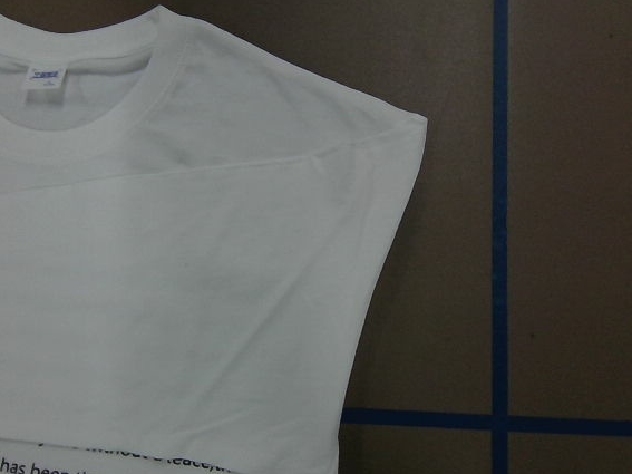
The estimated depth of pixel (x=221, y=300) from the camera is 13.9 in.
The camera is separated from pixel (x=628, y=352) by 13.2 in.
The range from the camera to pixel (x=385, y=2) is 14.8 in.
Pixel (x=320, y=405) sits 13.3 in from the camera.
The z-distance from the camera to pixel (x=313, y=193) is 14.1 in.
